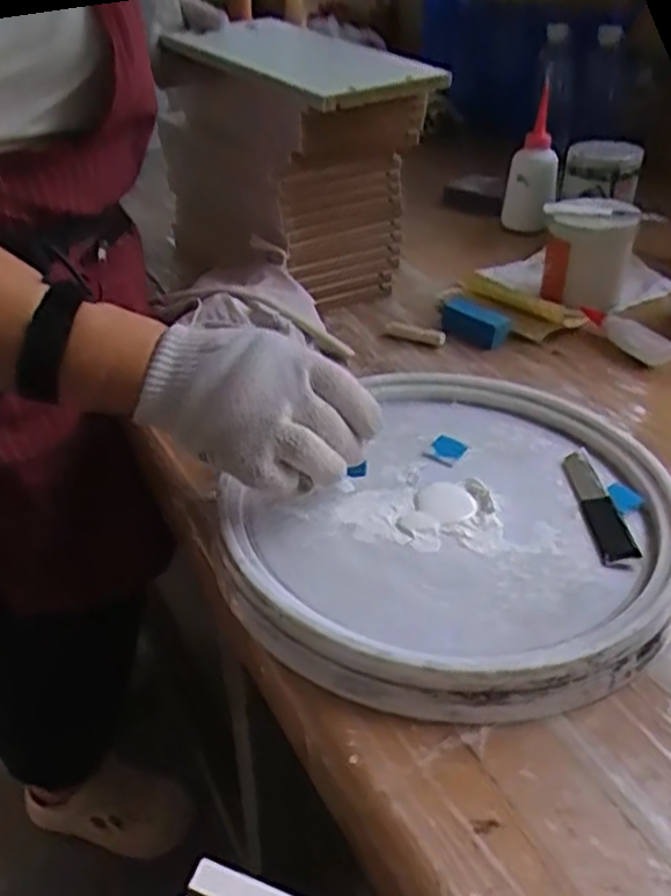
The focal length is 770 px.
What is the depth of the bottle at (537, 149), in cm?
93.0
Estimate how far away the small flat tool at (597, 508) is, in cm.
49.8
